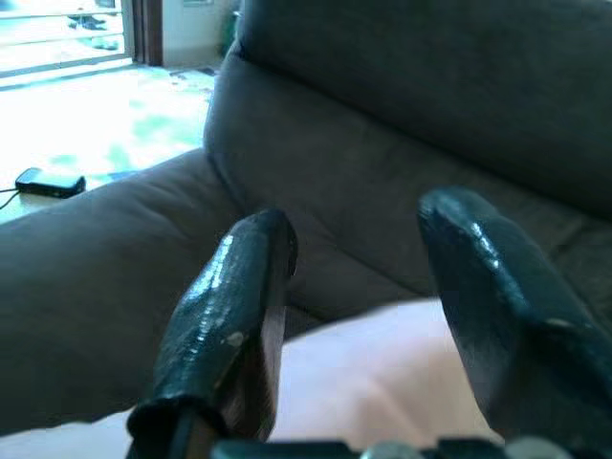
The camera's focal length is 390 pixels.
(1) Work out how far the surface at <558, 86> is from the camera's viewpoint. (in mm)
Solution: 443
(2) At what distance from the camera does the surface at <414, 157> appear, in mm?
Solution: 532
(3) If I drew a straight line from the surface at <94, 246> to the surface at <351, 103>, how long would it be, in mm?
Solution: 394
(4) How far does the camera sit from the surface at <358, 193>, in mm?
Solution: 555
